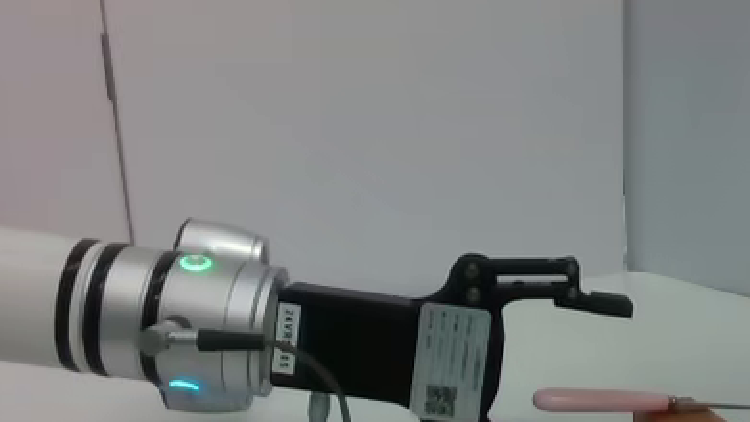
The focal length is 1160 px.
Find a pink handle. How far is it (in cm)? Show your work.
Location: (553, 399)
Edge pixels: (534, 399), (670, 402)
Apparent size = sqrt((670 - 534)^2 + (402 - 399)^2) = 136 px
Physical size: about 6.0 cm
Distance from the camera = focal length * physical size / apparent size = 1160 * 6.0 / 136 = 51.2 cm
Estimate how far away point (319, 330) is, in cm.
48.6
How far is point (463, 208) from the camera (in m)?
0.938
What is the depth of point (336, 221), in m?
0.899
